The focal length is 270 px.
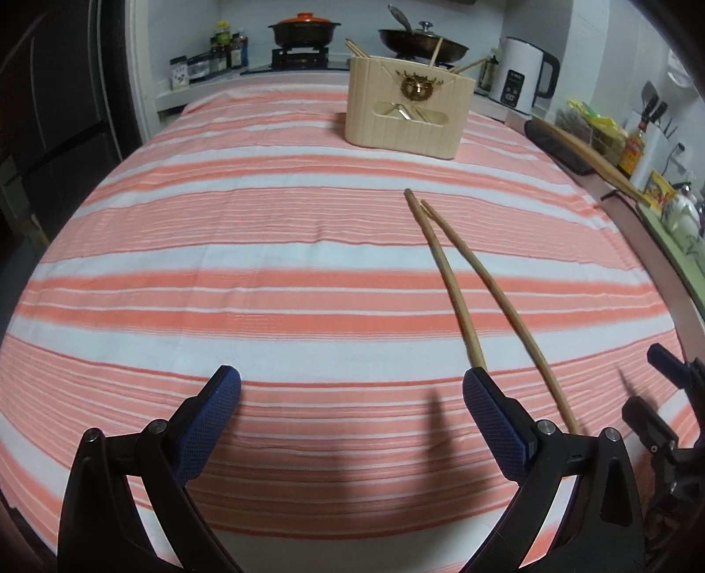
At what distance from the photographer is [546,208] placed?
28.4cm

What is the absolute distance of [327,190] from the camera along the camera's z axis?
0.808 feet

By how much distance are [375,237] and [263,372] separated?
130 mm

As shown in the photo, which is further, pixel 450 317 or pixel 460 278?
pixel 460 278

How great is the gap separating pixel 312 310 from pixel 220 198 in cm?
16.0

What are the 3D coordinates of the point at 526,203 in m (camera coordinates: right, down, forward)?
(0.224, -0.112, 0.281)

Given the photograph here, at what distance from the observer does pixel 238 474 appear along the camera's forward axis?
0.100m

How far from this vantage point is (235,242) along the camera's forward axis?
194 mm

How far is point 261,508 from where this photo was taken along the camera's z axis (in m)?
0.091

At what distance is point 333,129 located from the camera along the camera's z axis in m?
0.360

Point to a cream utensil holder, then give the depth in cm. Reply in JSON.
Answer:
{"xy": [407, 110], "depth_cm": 28.2}

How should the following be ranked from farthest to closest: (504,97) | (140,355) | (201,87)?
(504,97) → (201,87) → (140,355)

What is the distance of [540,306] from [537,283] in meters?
0.026

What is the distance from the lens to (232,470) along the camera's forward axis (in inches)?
3.96

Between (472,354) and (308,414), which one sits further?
(472,354)

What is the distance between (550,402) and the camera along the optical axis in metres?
0.130

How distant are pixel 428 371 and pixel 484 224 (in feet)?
0.553

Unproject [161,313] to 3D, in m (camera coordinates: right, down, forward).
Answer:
(-0.126, 0.015, 0.150)
